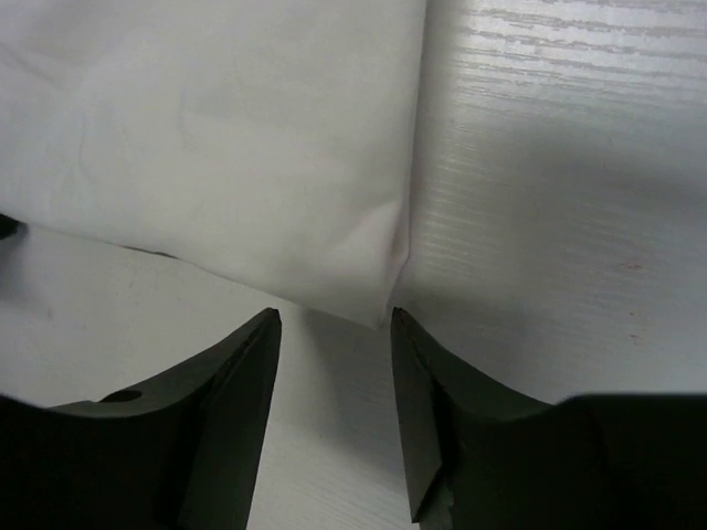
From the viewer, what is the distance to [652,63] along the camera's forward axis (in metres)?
0.104

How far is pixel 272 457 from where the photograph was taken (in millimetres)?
199

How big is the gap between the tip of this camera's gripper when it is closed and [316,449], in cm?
7.1

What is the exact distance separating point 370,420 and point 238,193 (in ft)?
0.325

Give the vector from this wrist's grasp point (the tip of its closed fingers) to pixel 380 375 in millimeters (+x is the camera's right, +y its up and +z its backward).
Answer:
(16, -22, -12)

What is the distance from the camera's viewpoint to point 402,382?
12.1 cm

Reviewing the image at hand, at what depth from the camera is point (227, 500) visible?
8.9 cm

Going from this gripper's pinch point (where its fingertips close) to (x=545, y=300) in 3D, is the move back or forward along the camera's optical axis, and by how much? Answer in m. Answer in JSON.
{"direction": "back", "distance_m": 0.019}

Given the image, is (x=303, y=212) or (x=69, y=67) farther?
(x=69, y=67)

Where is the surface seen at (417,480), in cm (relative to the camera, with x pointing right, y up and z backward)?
(1.4, -4.7, -9.7)

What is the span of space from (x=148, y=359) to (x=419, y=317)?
13.9 centimetres

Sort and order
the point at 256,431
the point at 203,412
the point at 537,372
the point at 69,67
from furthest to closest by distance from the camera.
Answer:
1. the point at 69,67
2. the point at 537,372
3. the point at 256,431
4. the point at 203,412

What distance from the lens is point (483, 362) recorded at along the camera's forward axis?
5.68 inches

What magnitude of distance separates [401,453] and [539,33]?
0.485 ft

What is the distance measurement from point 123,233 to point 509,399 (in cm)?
16.6

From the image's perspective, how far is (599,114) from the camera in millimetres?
111

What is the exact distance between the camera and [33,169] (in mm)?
191

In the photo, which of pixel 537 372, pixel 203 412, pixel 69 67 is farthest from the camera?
pixel 69 67

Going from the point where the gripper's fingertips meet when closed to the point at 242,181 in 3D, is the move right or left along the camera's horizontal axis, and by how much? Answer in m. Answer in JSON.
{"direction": "left", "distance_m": 0.032}

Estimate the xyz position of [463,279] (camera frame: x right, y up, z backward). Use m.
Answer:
(0.035, -0.003, -0.138)

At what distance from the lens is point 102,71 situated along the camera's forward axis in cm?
16.6

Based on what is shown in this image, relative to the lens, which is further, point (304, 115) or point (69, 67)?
point (69, 67)

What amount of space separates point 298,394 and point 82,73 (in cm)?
15.6

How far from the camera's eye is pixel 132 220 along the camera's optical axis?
0.569ft

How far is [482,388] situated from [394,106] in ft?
0.286

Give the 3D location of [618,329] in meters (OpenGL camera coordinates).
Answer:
(0.077, -0.017, -0.125)

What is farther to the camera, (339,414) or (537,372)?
(339,414)
